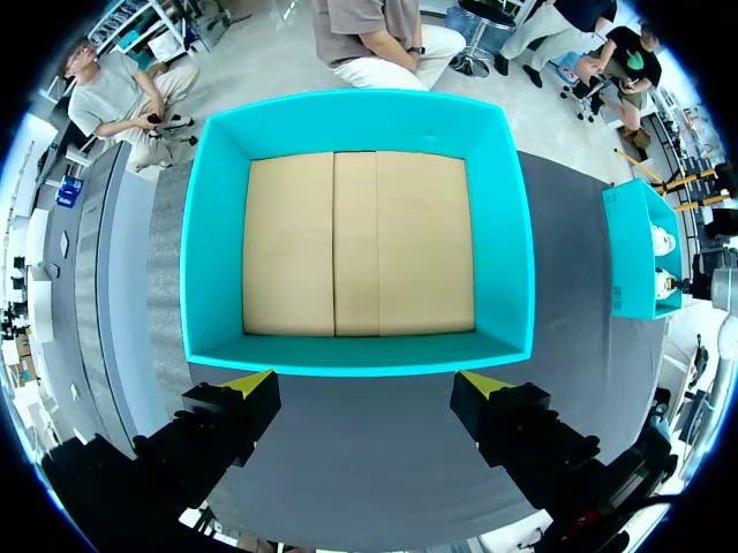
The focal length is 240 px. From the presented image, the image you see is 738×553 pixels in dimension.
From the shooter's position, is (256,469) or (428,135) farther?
(256,469)

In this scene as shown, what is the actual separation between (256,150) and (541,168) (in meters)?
0.518

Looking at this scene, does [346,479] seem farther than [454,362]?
Yes

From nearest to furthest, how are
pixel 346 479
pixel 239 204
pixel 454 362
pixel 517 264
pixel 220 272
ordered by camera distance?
pixel 454 362 → pixel 517 264 → pixel 220 272 → pixel 239 204 → pixel 346 479

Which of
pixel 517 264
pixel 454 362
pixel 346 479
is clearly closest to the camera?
pixel 454 362

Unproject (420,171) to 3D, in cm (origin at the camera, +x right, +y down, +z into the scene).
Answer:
(8.2, -17.2, 34.2)

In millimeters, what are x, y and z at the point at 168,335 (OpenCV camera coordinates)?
(-383, 104, 348)

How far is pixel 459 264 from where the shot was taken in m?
0.344

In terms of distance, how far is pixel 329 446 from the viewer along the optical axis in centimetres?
34.4

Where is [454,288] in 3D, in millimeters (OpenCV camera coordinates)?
(129, 9, 344)

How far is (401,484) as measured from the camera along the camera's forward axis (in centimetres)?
34.4

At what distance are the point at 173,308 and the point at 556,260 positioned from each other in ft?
2.346

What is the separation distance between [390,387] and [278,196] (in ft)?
1.109

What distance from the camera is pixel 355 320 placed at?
34.1cm

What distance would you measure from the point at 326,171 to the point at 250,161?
139 millimetres

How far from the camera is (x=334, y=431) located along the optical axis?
0.344 meters

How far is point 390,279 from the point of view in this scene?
0.342 m

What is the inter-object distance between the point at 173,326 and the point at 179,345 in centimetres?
3.6

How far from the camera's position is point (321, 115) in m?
0.248

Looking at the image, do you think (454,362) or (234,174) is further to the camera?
(234,174)

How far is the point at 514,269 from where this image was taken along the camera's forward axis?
23.5 cm

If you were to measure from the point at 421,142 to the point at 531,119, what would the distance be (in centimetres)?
158.6

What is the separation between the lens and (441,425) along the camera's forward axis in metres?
0.345
